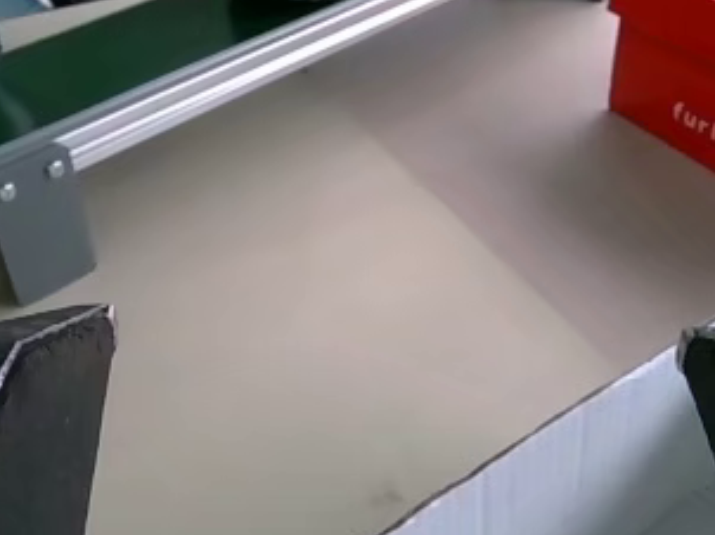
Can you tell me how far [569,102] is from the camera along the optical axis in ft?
1.775

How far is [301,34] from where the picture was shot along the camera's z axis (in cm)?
45.4

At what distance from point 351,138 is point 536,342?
7.32 inches

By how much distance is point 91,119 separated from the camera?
0.380 meters

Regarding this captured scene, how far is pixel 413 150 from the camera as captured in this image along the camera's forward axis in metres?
0.504

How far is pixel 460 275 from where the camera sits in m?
0.415

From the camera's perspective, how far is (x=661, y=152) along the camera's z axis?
491 millimetres

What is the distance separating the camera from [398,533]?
0.194m

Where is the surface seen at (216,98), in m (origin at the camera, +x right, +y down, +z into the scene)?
(-0.063, -0.076, 0.425)

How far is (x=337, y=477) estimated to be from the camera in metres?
0.323

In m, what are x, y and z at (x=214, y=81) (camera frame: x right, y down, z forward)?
(-0.064, -0.083, 0.422)

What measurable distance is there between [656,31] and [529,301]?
16.5 cm

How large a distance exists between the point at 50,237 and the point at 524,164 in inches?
9.46

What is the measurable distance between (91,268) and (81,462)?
0.332 m

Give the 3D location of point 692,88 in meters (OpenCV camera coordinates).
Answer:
(0.162, -0.086, 0.461)

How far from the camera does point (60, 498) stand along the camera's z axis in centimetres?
8.2

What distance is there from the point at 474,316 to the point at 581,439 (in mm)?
165

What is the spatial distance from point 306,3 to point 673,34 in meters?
0.179
